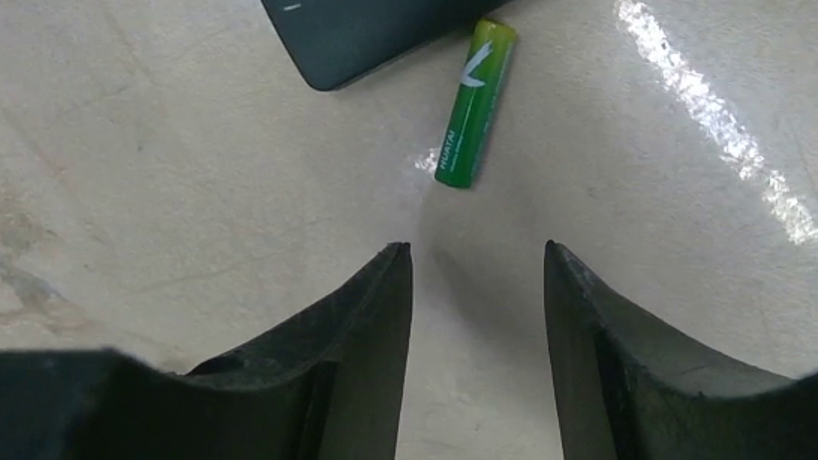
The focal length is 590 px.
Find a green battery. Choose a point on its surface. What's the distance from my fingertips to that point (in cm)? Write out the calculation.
Where the fingertips would meet: at (476, 255), depth: about 14.9 cm
Green battery: at (492, 47), depth: about 14.3 cm
Forward = object depth - fingertip depth = 14.3 - 14.9 = -0.6 cm
Right of the fingertips: about 0.4 cm
Down from the fingertips: about -5.1 cm
Distance = sqrt(forward^2 + right^2 + down^2) = sqrt((-0.6)^2 + 0.4^2 + (-5.1)^2) = 5.2 cm
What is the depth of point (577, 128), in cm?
15.5
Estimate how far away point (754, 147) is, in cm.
15.1
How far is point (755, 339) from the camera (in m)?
0.163
